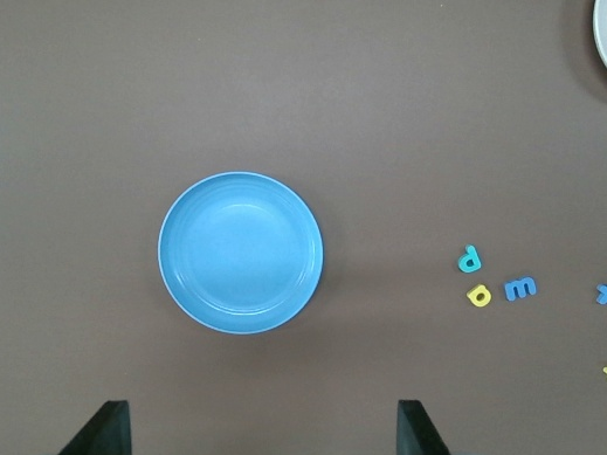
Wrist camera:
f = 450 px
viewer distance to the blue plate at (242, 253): 559 mm
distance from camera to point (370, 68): 541 mm
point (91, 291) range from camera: 569 mm
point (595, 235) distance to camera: 567 mm
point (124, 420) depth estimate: 144 mm
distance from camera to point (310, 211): 561 mm
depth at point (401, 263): 569 mm
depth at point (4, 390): 583 mm
